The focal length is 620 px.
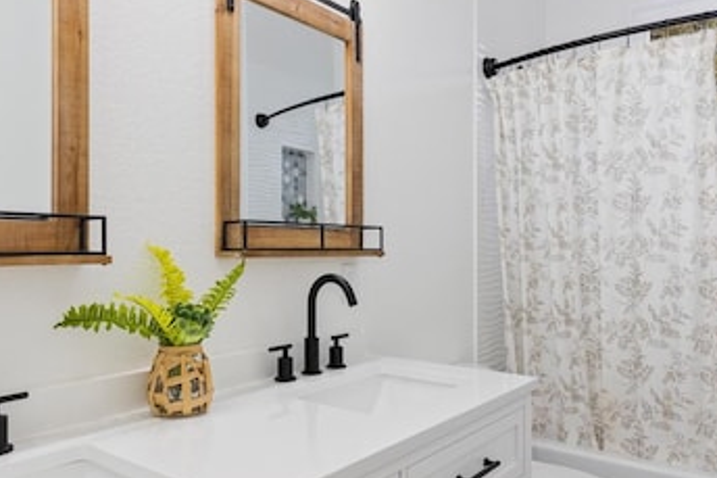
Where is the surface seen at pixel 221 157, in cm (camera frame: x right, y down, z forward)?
(-31, -19, 142)

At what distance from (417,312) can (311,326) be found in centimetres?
62

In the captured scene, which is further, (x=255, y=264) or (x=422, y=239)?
(x=422, y=239)

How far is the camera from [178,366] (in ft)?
3.94

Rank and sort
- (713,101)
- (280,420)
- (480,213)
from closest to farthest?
(280,420) → (713,101) → (480,213)

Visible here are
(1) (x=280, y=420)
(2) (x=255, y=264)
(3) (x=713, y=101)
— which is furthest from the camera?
(3) (x=713, y=101)

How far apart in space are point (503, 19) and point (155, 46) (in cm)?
190

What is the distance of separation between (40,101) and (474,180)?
5.70 feet

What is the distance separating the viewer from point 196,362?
1221 mm

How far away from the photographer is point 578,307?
2355 mm

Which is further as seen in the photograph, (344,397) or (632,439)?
(632,439)

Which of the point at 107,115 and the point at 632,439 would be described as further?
the point at 632,439

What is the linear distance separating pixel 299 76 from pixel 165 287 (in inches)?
27.6

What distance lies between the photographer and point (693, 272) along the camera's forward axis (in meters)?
2.11

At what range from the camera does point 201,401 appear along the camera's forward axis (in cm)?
123

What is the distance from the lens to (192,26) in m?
1.38

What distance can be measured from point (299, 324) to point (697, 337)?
4.54 feet

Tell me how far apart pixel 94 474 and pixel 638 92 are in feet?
6.83

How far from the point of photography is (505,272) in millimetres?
2562

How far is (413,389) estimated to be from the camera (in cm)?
159

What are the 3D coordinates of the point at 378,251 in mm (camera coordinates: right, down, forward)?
(58, 39, 1856)

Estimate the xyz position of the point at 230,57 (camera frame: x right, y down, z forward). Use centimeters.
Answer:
(-30, -42, 144)

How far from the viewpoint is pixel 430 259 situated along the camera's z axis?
2213 mm
